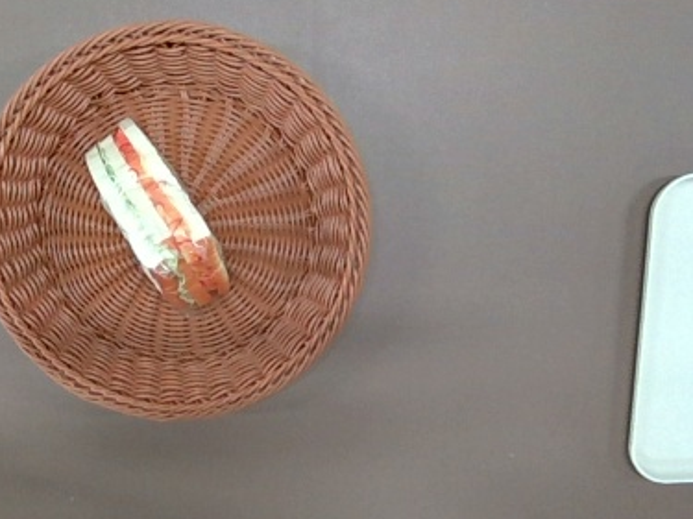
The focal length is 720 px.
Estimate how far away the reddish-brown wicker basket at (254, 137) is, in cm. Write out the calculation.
Physical span ≈ 29.0 cm
Edges: (171, 23), (171, 418)
Apparent span = 418 − 23 = 395 px
Depth = focal length × physical span ÷ apparent span = 720 × 29.0 ÷ 395 = 52.9 cm
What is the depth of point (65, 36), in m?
0.556
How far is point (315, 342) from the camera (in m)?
0.550
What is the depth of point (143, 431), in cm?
62.2
